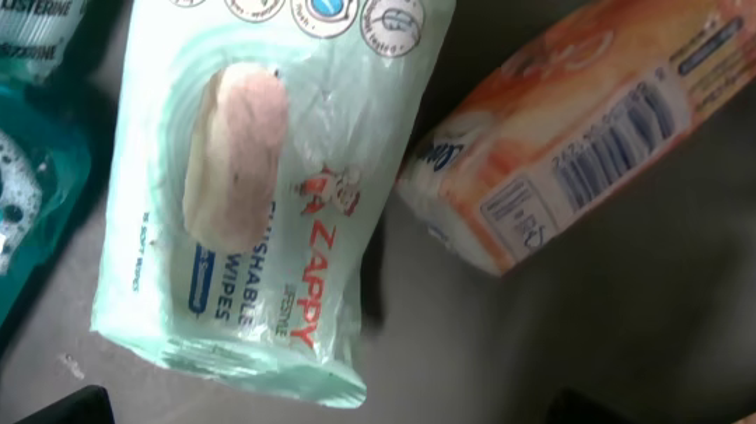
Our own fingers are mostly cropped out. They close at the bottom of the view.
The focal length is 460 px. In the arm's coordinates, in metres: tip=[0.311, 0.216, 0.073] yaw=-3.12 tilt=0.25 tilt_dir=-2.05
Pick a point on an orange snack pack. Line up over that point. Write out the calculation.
Orange snack pack: at (606, 91)
Going straight down, the gripper lands at: (310, 364)
Gap right in the picture ≈ 0.056 m
Gap up in the picture ≈ 0.066 m
Picture right, in the arm's axes = (cos(yaw), sin(yaw)) = (cos(-3.12), sin(-3.12)) = (-1.000, -0.022)
Picture up, in the arm's axes = (-sin(yaw), cos(yaw)) = (0.022, -1.000)
Move = gap right × picture right + gap up × picture up = 0.056 × (-1.000, -0.022) + 0.066 × (0.022, -1.000) = (-0.055, -0.067) m
Target = tip + move = (0.311, 0.216) + (-0.055, -0.067) = (0.256, 0.149) m
Length of the move = √((-0.055)² + (-0.067)²) = 0.087 m
Lined up to begin with (within 0.02 m)? 0.087 ≥ 0.02, so no
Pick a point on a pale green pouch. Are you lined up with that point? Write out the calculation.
Pale green pouch: at (242, 319)
Going straight down, the gripper lands at: (310, 364)
Gap right in the picture ≈ -0.017 m
Gap up in the picture ≈ 0.012 m
Picture right, in the arm's axes = (cos(yaw), sin(yaw)) = (cos(-3.12), sin(-3.12)) = (-1.000, -0.022)
Picture up, in the arm's axes = (-sin(yaw), cos(yaw)) = (0.022, -1.000)
Move = gap right × picture right + gap up × picture up = -0.017 × (-1.000, -0.022) + 0.012 × (0.022, -1.000) = (0.017, -0.012) m
Target = tip + move = (0.311, 0.216) + (0.017, -0.012) = (0.328, 0.204) m
Length of the move = √(0.017² + (-0.012)²) = 0.021 m
Lined up (within 0.02 m)? 0.021 ≥ 0.02, so no
